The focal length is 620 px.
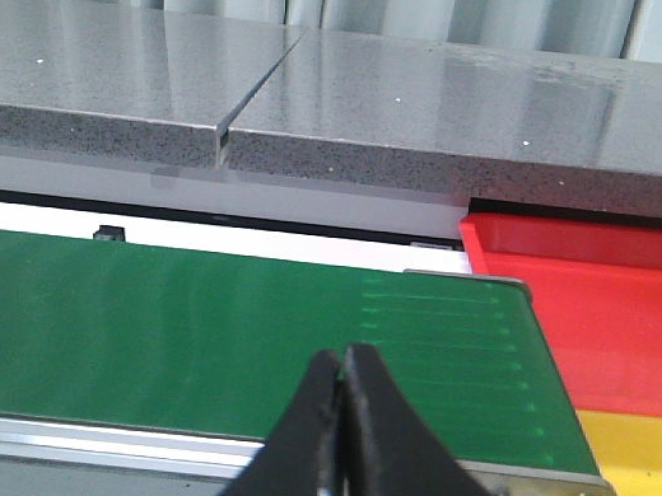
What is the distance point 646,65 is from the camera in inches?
40.35

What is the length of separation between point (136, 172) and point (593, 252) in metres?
0.413

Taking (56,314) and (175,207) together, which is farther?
(175,207)

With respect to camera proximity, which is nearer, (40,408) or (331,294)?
(40,408)

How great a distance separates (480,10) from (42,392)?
1.014 metres

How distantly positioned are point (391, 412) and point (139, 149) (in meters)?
0.495

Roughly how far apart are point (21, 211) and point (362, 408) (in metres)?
0.559

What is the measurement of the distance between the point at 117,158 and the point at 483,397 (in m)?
0.392

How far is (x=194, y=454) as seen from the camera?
0.258 m

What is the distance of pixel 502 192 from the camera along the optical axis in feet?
1.727

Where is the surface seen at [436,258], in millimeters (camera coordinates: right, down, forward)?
(93, 10, 548)

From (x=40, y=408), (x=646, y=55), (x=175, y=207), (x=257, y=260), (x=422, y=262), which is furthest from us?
(x=646, y=55)

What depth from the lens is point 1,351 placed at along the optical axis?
29.3 centimetres

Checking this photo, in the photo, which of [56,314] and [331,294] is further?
[331,294]

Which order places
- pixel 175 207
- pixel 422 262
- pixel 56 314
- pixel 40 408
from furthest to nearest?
pixel 175 207 → pixel 422 262 → pixel 56 314 → pixel 40 408

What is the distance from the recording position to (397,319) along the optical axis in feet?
1.110

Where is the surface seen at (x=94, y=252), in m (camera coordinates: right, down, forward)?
(-0.141, 0.002, 0.377)

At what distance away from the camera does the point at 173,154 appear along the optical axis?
54.0 centimetres

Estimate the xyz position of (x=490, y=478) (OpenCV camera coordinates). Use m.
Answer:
(0.063, 0.091, 0.248)

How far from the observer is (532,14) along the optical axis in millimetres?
1055

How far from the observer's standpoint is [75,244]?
38.3 cm

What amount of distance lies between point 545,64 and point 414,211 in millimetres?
532

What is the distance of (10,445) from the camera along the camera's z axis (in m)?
0.262
